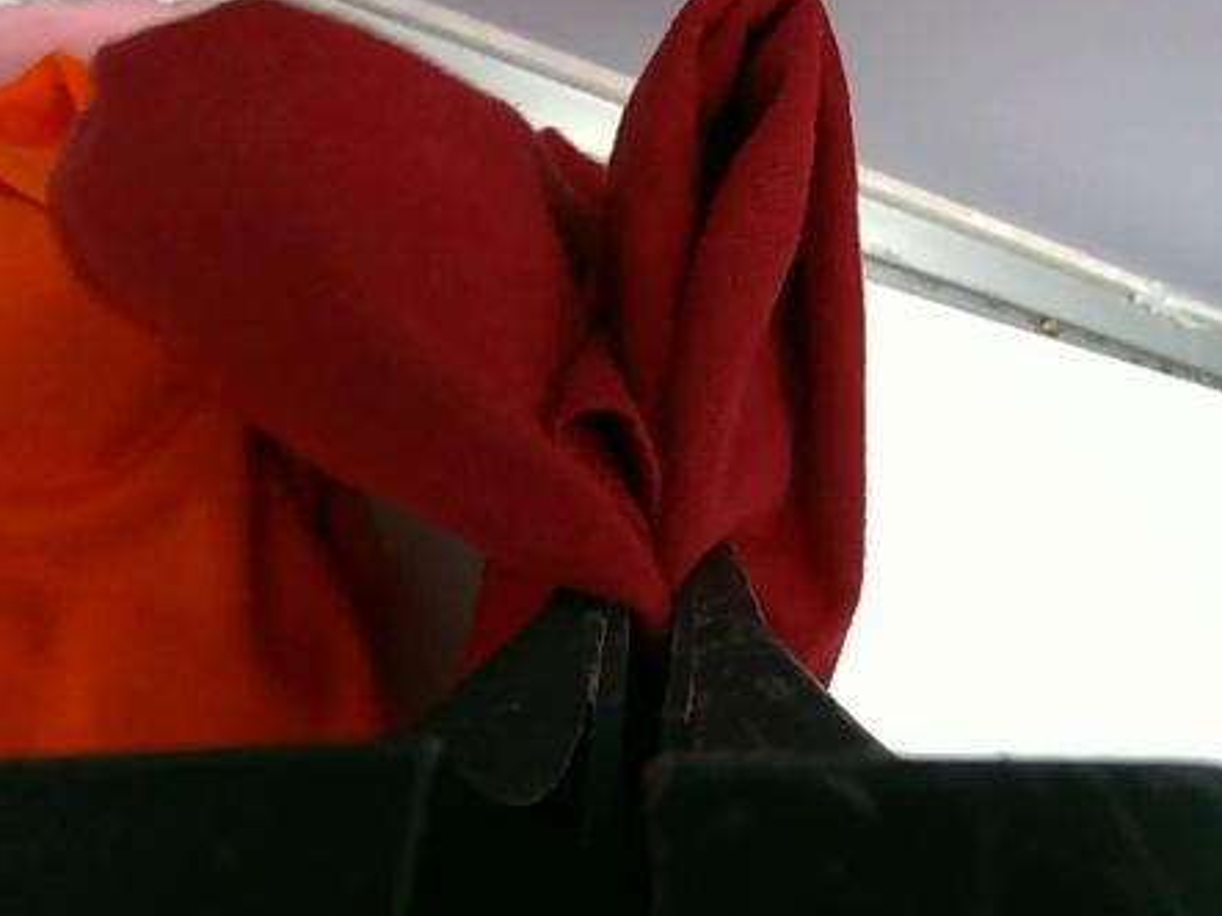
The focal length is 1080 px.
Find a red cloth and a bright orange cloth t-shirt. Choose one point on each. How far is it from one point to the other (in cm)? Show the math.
Red cloth: at (586, 365), depth ≈ 12.6 cm
Bright orange cloth t-shirt: at (78, 561), depth ≈ 19.5 cm
Gap across the image ≈ 10.6 cm
Depth gap = 19.5 − 12.6 = 6.9 cm
Straight-line distance = √(gap across the image² + depth gap²) = √(10.6² + 6.9²) = 12.6 cm
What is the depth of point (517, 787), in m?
0.062
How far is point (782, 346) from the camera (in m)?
0.142
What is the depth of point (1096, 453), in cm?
43.6
